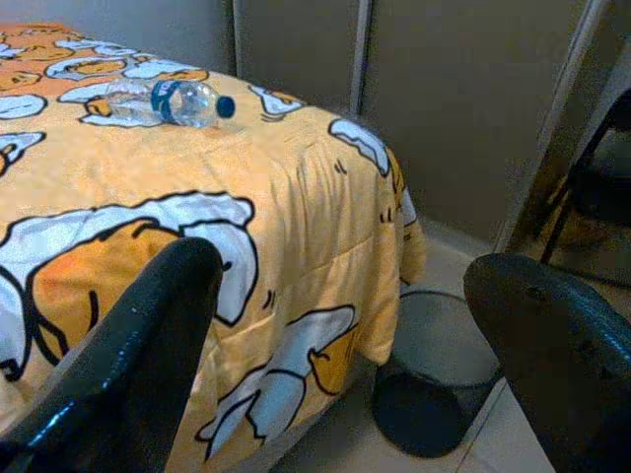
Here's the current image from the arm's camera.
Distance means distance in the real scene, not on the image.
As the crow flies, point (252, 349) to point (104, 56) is 82 centimeters.
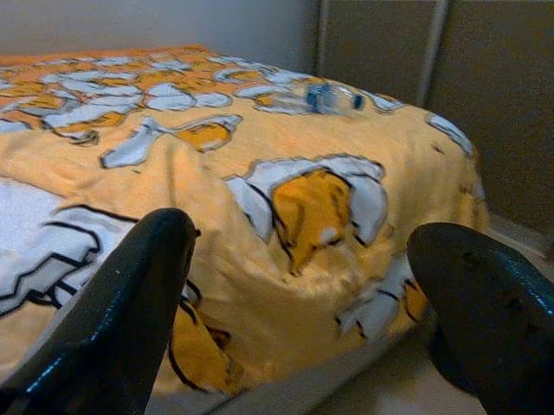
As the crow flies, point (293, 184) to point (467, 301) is 41 centimeters.
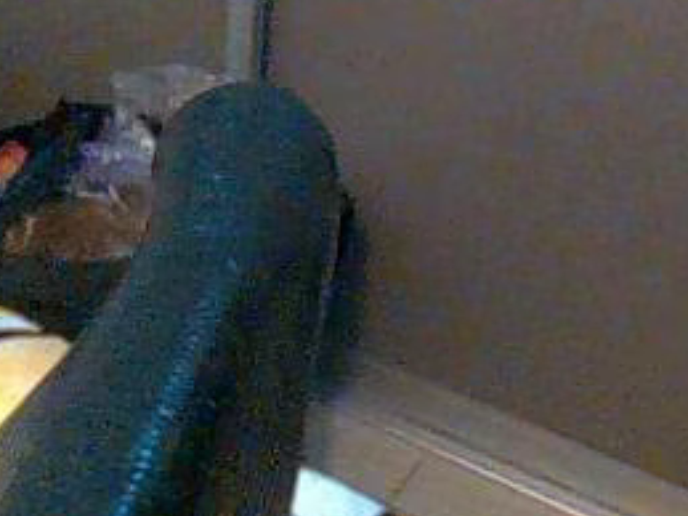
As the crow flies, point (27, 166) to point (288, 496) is 105 centimeters.
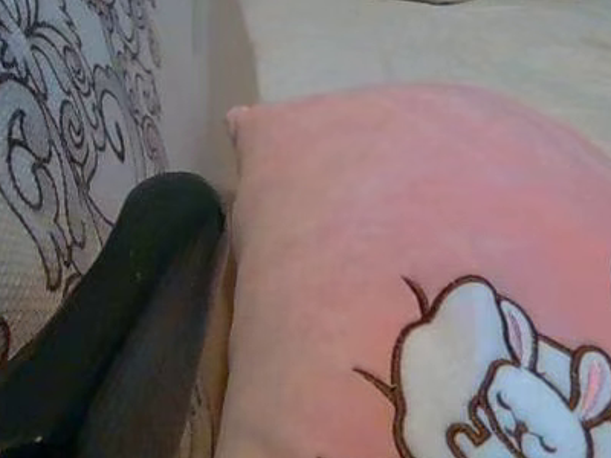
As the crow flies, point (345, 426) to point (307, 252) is 8 centimeters.
